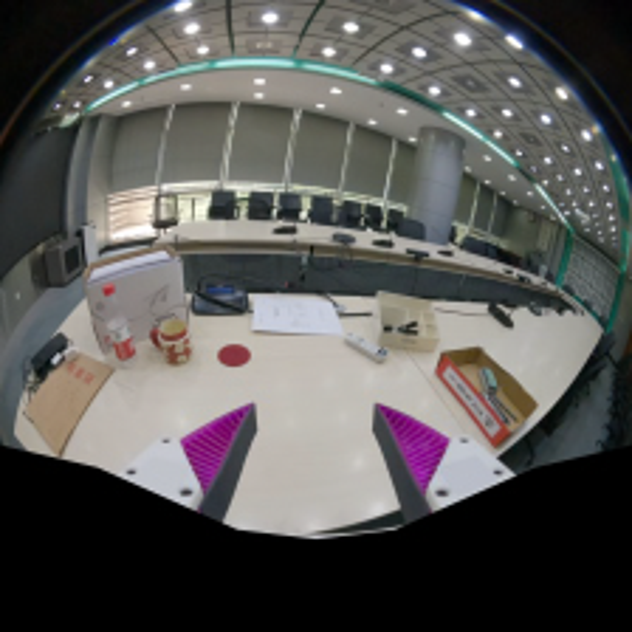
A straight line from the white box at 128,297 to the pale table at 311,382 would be 0.538 m long.
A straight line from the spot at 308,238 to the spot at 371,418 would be 1.776 m long.
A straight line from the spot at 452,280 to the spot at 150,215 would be 5.722 m long.
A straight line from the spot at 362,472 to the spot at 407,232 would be 3.704 m long.
